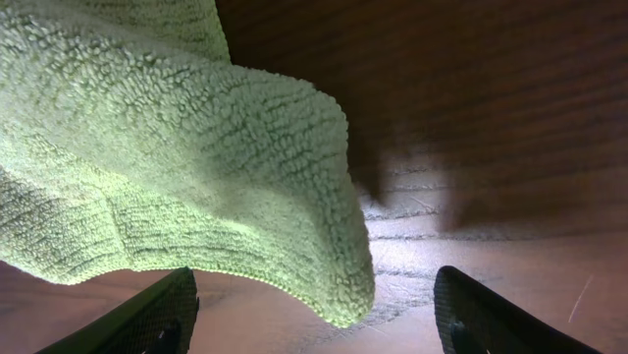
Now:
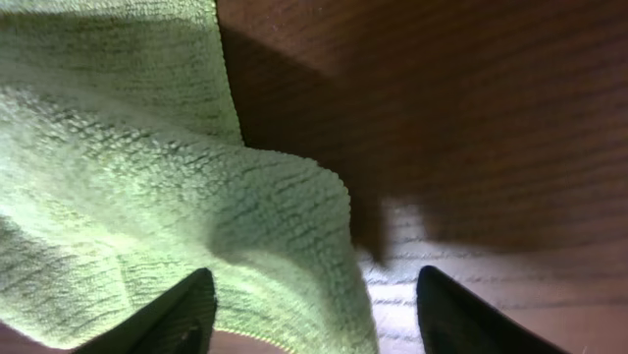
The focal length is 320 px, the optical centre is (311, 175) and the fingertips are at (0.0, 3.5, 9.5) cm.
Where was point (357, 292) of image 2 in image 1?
[353, 221]
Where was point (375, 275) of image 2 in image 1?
[374, 211]
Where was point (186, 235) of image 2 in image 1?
[170, 163]
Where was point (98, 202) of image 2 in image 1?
[70, 126]
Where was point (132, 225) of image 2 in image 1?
[111, 155]
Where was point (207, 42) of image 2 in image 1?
out of view
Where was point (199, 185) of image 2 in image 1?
[180, 101]
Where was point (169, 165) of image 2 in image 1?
[144, 79]
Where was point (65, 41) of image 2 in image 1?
out of view
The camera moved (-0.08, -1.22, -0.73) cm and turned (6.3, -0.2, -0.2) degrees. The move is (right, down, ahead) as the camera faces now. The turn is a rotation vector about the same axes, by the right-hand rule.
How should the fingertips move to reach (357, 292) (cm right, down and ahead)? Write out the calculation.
In image 1: (353, 221)
Lens distortion: small
Corrected for the turn = (353, 221) rotated by (-6.3, 0.2, 0.2) degrees = (355, 258)
Disparity in y = 258 - 292 = -34 px
Pixels from centre = 258 - 175 = 83 px
Depth = (focal length * move down - pixels from centre * move ahead) / disparity = (320 * (-1.22) - 83 * (-0.73)) / (-34) = (-390.4 - (-60.59)) / (-34) = -329.81 / (-34) = 9.7 cm
Right of the camera = (x - centre x) * depth / focal length = (357 - 311) * 9.7 / 320 = 1.4 cm
Down from the camera = (y - centre y) * depth / focal length = (292 - 175) * 9.7 / 320 = 3.5 cm
From the fingertips = (right, down, depth) - fingertips = (1.4, 3.5, 9.7) - (0.0, 3.5, 9.5) = (1.4, 0.0, 0.2) cm
Between the fingers? yes
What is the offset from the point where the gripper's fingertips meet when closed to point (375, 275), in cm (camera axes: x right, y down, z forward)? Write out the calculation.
In image 1: (374, 211)
Lens distortion: small
Corrected for the turn = (374, 211) rotated by (-6.3, 0.2, 0.2) degrees = (376, 247)
Disparity in y = 247 - 275 = -28 px
Pixels from centre = 247 - 175 = 72 px
Depth = (focal length * move down - pixels from centre * move ahead) / disparity = (320 * (-1.22) - 72 * (-0.73)) / (-28) = (-390.4 - (-52.56)) / (-28) = -337.84 / (-28) = 12.1 cm
Right of the camera = (x - centre x) * depth / focal length = (375 - 311) * 12.1 / 320 = 2.4 cm
Down from the camera = (y - centre y) * depth / focal length = (275 - 175) * 12.1 / 320 = 3.8 cm
From the fingertips = (right, down, depth) - fingertips = (2.4, 3.8, 12.1) - (0.0, 3.5, 9.5) = (2.4, 0.3, 2.6) cm
Between the fingers? no
